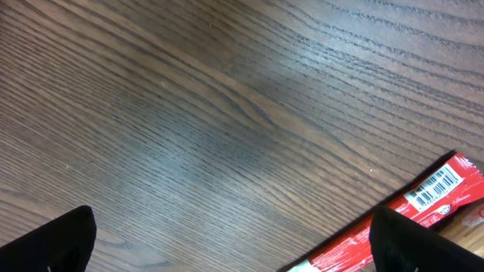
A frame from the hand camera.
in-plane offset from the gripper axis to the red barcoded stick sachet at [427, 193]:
13.3 cm right; 4.2 cm down
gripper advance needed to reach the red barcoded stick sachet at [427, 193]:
6.4 cm
